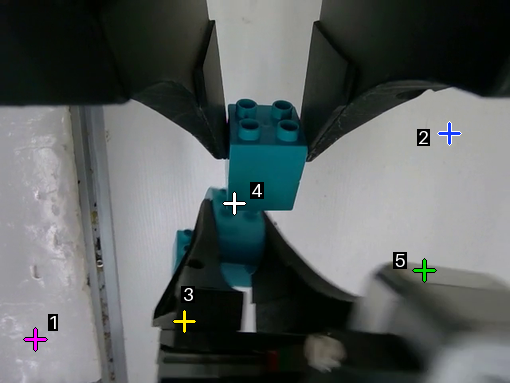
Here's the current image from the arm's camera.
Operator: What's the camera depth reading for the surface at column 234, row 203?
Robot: 144 mm
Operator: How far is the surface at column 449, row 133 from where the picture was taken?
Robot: 448 mm
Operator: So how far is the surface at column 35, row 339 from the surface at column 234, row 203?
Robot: 405 mm
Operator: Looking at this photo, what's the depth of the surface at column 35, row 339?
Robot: 388 mm
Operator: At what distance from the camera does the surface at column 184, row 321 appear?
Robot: 101 mm
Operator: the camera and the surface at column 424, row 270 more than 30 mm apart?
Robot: yes
